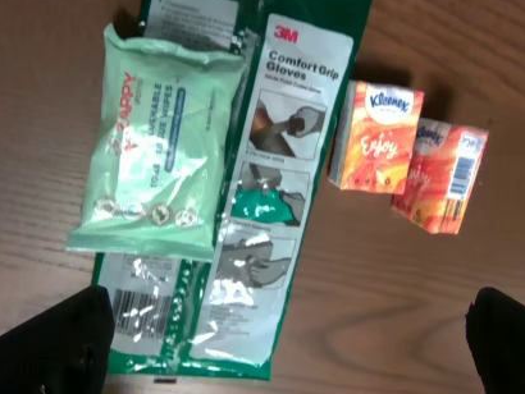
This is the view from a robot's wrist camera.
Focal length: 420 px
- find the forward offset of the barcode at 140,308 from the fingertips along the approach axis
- about 133 millimeters
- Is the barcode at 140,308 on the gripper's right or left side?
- left
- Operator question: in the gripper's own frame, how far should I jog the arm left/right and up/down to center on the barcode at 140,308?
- left by 97 millimeters, then down by 134 millimeters
